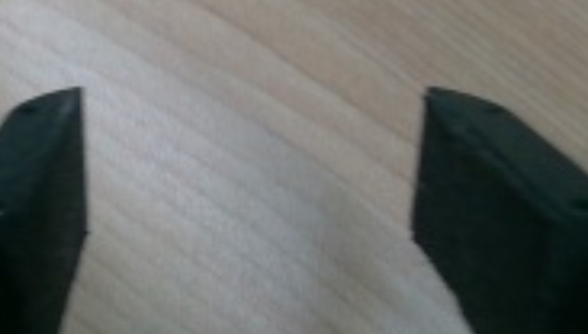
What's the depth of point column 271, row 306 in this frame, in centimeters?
I'd say 13.5 centimeters.
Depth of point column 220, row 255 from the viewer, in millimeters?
It's roughly 136 millimeters from the lens.
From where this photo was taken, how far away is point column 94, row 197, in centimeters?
13.5 centimeters or so.
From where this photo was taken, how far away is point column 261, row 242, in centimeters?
Depth: 13.7 centimeters.
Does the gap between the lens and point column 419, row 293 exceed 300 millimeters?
no
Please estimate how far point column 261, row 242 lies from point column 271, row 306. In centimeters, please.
That's roughly 1.2 centimeters.
